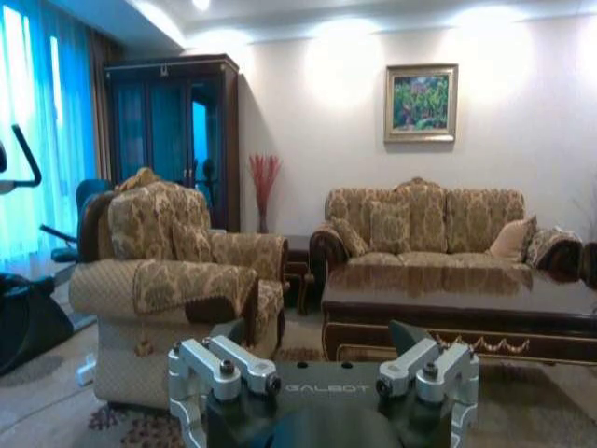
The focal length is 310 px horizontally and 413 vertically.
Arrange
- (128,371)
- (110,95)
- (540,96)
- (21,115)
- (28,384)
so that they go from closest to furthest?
(128,371) < (28,384) < (21,115) < (540,96) < (110,95)

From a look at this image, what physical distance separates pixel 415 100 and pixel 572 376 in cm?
238.5

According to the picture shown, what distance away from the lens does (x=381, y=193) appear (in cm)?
332.8

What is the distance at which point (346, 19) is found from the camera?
352.6cm

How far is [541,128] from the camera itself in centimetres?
327.9

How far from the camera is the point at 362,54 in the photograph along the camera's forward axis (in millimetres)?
3524

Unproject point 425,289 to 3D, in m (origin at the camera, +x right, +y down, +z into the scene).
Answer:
(0.755, 0.303, 1.857)

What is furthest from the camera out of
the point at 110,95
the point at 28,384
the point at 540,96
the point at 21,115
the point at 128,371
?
the point at 110,95

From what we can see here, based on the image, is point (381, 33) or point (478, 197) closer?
point (478, 197)

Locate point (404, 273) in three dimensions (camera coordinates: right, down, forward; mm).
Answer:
(735, 270, 2192)

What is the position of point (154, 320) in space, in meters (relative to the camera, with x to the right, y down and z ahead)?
(-0.760, 0.370, 1.539)

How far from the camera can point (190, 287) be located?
4.782 ft

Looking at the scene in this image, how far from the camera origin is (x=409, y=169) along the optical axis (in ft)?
11.567

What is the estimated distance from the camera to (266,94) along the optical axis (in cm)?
373.0

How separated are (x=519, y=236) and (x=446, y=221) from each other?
0.655 meters

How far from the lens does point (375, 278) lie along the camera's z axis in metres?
2.099

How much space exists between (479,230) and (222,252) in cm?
256.6

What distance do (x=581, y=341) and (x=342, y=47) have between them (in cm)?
301.3

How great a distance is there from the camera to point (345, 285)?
1.944 meters

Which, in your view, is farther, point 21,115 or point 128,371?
point 21,115

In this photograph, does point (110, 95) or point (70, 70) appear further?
point (110, 95)

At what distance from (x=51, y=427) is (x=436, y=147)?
3735 millimetres

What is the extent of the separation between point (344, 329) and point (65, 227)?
3362 millimetres
